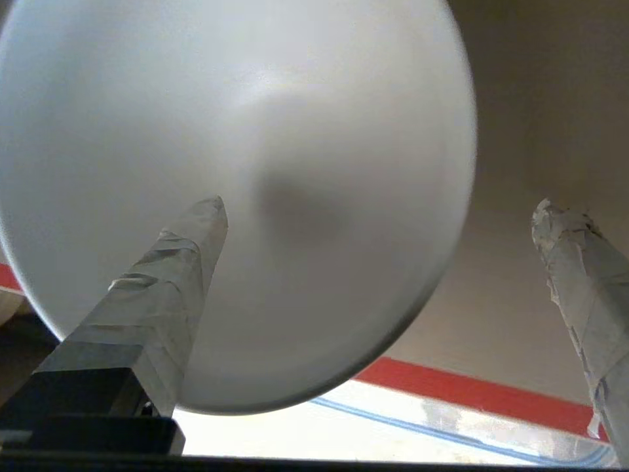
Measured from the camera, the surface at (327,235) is 0.148 metres away.
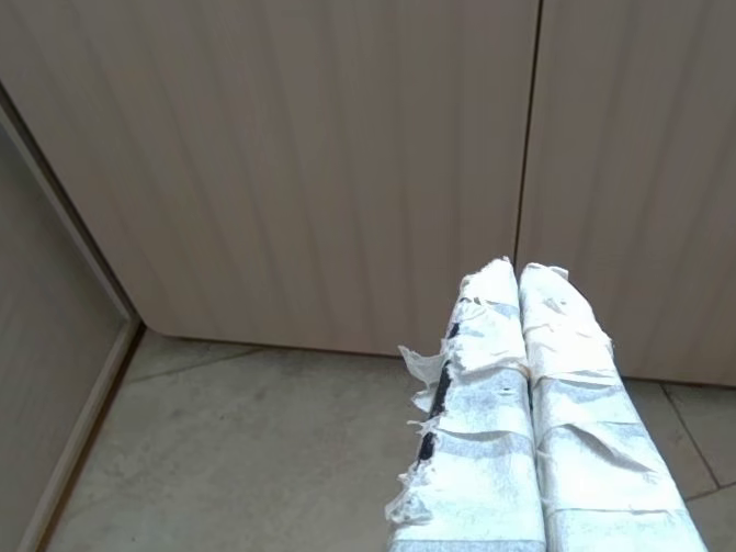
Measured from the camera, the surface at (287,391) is 0.868 metres away.
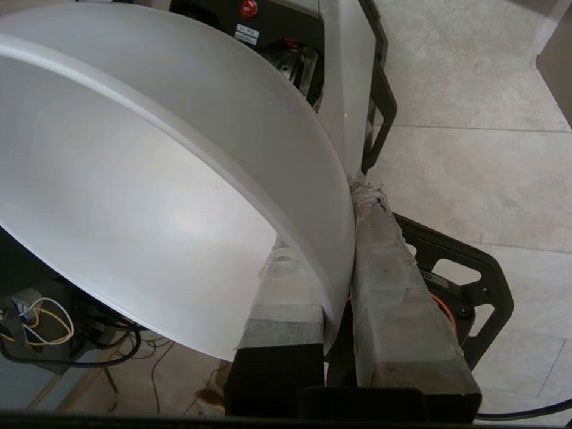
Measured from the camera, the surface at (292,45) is 0.699 metres away.
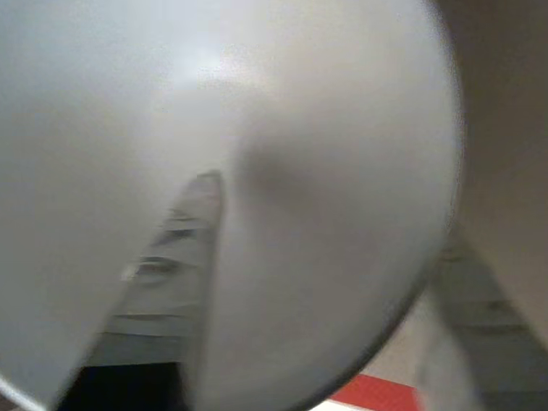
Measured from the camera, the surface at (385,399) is 0.149 metres away.
